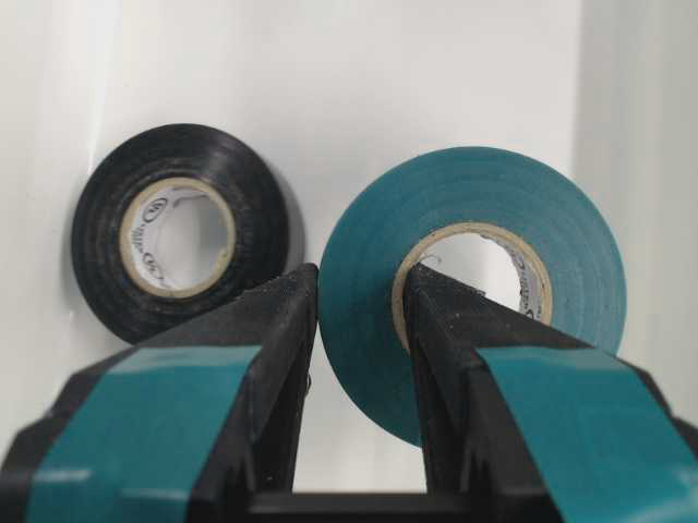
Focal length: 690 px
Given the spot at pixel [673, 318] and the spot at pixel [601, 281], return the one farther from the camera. the spot at pixel [673, 318]
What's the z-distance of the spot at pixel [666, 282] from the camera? 200 millimeters
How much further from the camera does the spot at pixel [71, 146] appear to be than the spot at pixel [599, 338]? 99 millimeters
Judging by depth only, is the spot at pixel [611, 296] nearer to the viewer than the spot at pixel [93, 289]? yes
